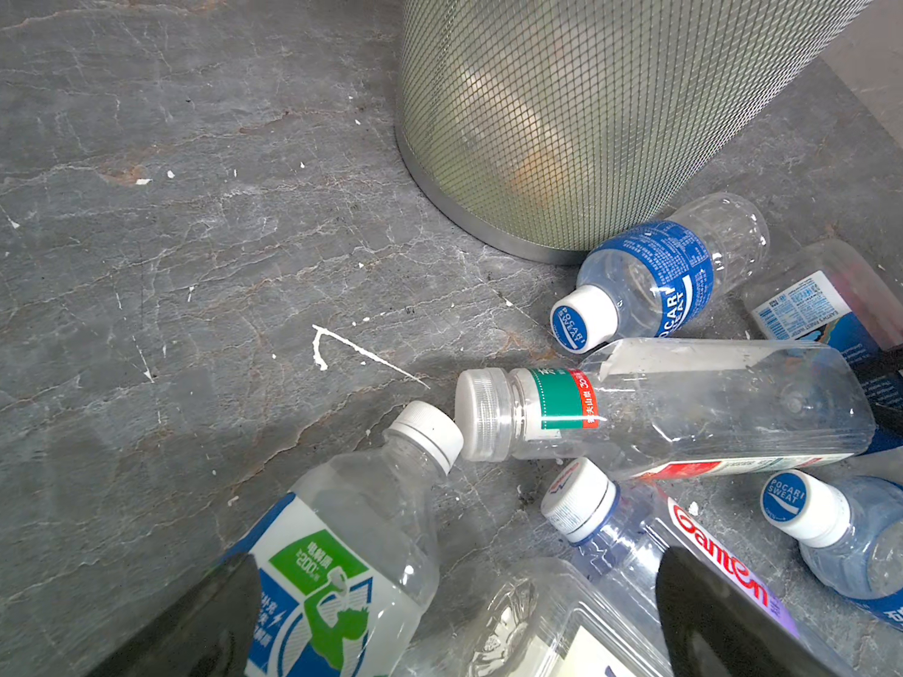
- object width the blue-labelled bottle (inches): 2.3
